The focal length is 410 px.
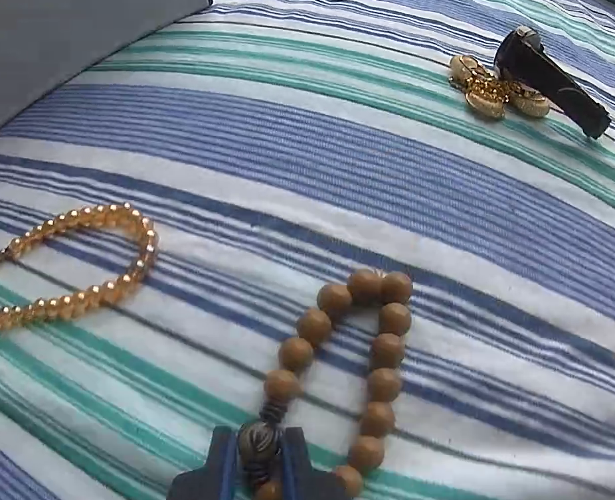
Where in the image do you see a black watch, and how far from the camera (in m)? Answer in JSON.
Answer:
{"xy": [550, 80], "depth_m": 0.184}

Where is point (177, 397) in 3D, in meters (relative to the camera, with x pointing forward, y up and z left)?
(0.130, -0.051, 0.045)

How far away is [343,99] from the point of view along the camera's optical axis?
20.4 centimetres

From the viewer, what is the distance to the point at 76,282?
0.155 m

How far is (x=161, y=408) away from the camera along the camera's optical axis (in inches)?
5.04

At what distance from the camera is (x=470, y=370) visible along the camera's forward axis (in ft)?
0.435

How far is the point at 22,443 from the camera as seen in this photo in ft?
0.393

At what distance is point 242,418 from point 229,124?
141mm

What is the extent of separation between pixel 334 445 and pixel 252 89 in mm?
179

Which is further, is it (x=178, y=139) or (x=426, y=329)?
(x=178, y=139)

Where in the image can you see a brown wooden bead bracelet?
(384,362)

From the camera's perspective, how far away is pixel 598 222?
0.166 metres

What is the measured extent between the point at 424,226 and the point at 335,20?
0.573 ft

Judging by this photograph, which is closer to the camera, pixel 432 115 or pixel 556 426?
pixel 556 426

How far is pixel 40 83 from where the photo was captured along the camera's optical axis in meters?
0.223

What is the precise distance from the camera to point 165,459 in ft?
0.390

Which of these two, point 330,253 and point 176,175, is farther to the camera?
point 176,175

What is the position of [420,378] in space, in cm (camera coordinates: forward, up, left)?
(13.2, -4.2, -4.0)

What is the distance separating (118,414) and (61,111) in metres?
0.200
